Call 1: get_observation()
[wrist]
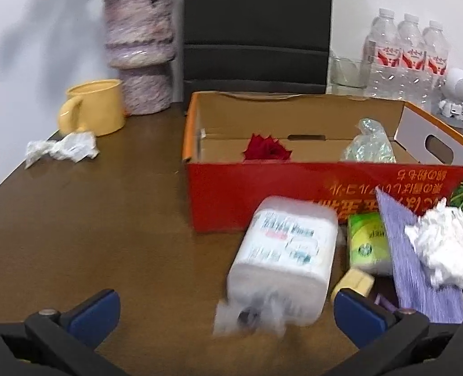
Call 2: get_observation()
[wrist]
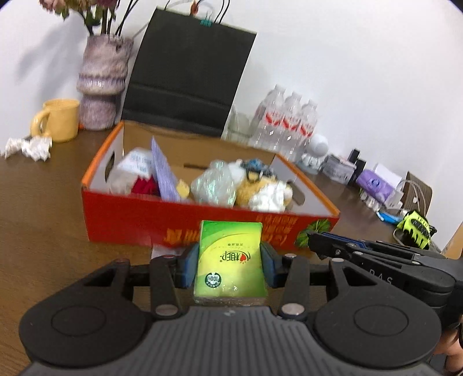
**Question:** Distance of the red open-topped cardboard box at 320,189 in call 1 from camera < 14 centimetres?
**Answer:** no

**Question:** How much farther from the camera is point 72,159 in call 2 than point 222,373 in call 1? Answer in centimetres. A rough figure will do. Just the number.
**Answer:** 14

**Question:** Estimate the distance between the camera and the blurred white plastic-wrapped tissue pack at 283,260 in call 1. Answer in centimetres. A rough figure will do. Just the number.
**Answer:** 21

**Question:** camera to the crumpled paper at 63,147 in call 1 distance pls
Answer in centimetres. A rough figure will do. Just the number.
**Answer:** 44

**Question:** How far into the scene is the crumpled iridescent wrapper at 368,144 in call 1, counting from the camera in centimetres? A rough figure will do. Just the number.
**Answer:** 37

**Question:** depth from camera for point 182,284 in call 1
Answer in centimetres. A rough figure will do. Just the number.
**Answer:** 24

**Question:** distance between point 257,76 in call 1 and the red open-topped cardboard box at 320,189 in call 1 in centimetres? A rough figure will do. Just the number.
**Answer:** 36

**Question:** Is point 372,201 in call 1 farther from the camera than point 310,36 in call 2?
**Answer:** no

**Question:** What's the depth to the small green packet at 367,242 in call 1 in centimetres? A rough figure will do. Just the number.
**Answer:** 25

